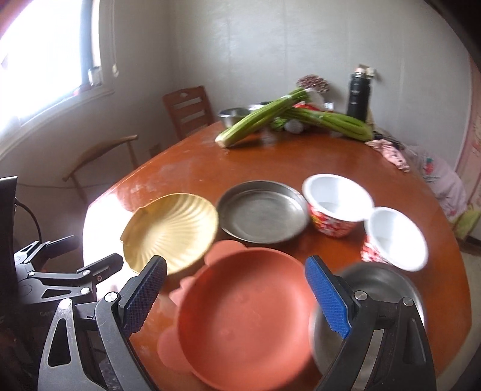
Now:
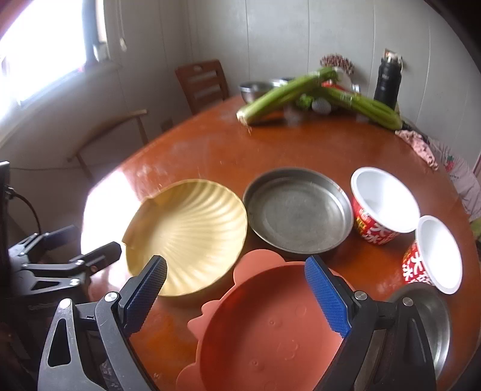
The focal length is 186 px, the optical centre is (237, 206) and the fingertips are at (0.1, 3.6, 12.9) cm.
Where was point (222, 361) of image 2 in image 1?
[198, 329]
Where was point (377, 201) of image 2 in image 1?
[332, 200]
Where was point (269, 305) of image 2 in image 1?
[236, 284]
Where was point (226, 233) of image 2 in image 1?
[202, 232]
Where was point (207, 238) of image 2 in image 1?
[187, 237]
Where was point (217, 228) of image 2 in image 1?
[195, 229]
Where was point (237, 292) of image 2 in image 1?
[209, 271]
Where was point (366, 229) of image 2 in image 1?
[320, 224]
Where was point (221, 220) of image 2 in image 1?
[198, 223]
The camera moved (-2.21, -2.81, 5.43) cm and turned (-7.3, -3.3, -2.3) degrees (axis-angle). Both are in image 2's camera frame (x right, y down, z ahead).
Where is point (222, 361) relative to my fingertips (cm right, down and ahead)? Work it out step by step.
Same point in image 1: (198, 329)
Lens distortion: too large to triangulate
Depth by eye ~ 11.3 cm
Right of the camera ~ -1.2 cm
Down from the camera ~ 12.8 cm
From the fingertips = (right, down, depth) - fingertips = (-1.2, 12.8, 11.3) - (0.1, 3.6, 12.9) = (-1.3, 9.2, -1.6) cm
Between the fingers? no
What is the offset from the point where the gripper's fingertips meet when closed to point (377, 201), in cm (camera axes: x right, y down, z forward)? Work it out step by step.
Same point in image 1: (332, 200)
Lens distortion: too large to triangulate
Depth by eye ~ 21.8 cm
Right of the camera ~ 20.7 cm
Down from the camera ~ -0.7 cm
From the fingertips = (right, down, depth) - fingertips = (20.7, -0.7, 21.8) - (0.1, 3.6, 12.9) = (20.6, -4.3, 8.9) cm
Between the fingers? no
